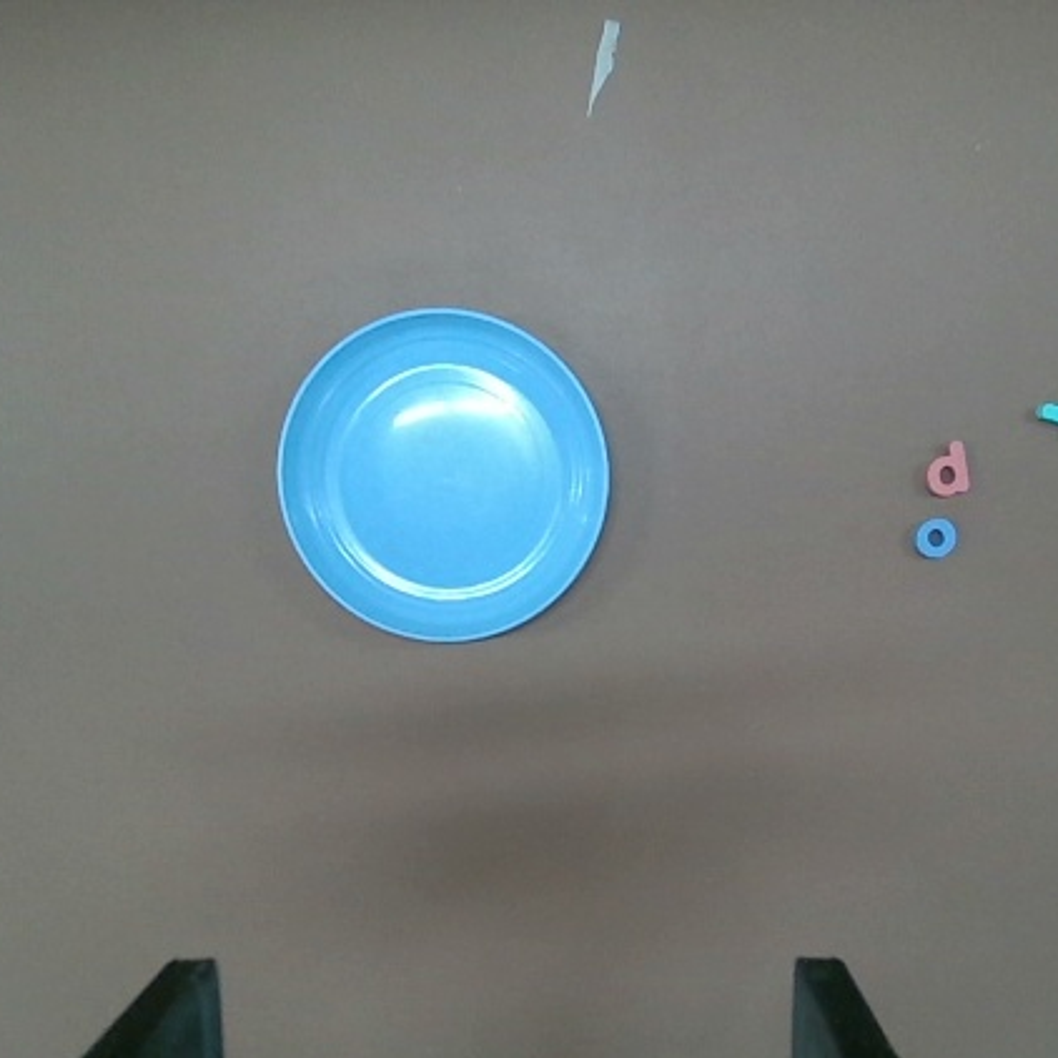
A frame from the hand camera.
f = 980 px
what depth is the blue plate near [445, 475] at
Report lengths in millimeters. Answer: That's 599 millimeters.
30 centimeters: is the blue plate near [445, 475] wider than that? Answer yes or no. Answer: No
